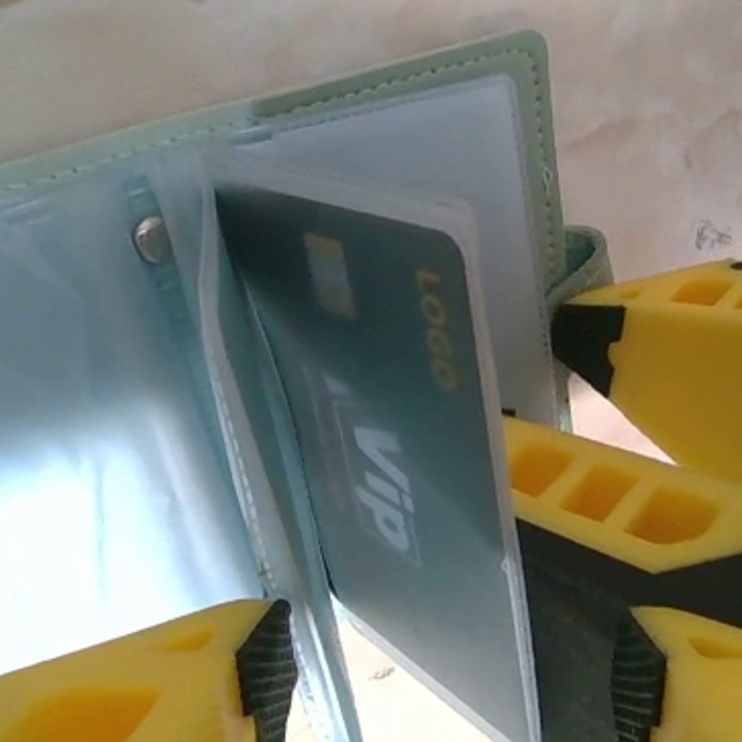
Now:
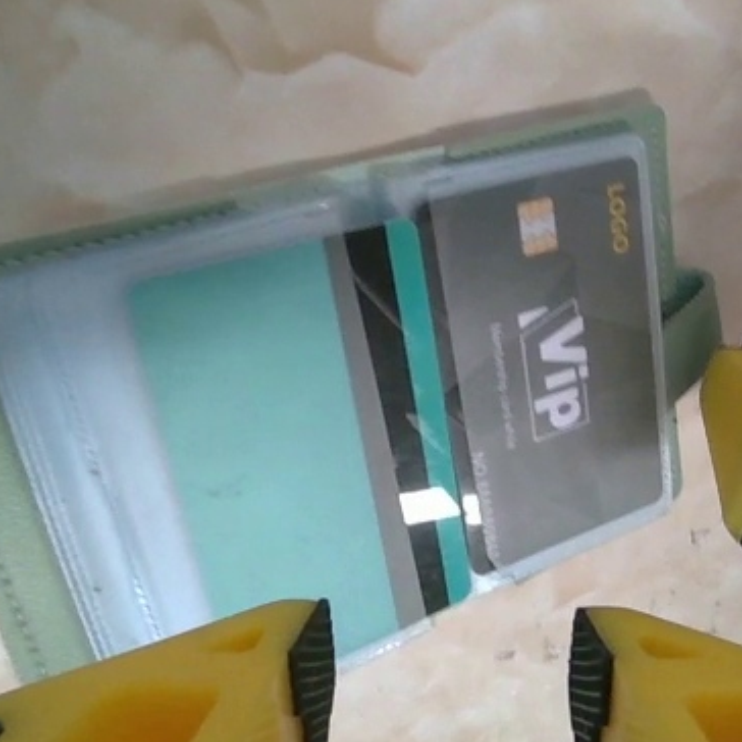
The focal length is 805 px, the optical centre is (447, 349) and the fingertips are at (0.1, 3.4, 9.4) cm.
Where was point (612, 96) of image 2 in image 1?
[479, 21]
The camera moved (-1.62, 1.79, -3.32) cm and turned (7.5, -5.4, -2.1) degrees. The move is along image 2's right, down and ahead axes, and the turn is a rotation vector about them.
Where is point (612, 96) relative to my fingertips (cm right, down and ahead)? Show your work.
Same point in image 1: (479, 21)
Lens distortion: small
Without the rotation = (479, 21) rotated by (-7.5, 5.4, 2.1) degrees = (562, 139)
Shift in x = 562 − 612 = -50 px
Pixels from centre = 562 − 447 = 115 px
Depth = (focal length × move right − pixels from centre × move ahead) / shift = (805 × (-1.62) − 115 × (-3.32)) / (-50) = (-1304.1 − (-381.8)) / (-50) = -922.3 / (-50) = 18.4 cm
Right of the camera = (x − centre x) × depth / focal length = (612 − 447) × 18.4 / 805 = 3.8 cm
Down from the camera = (y − centre y) × depth / focal length = (96 − 349) × 18.4 / 805 = -5.8 cm
From the fingertips = (right, down, depth) − fingertips = (3.8, -5.8, 18.4) − (0.1, 3.4, 9.4) = (3.7, -9.2, 9.0) cm
Is that point where the fingertips would close? no
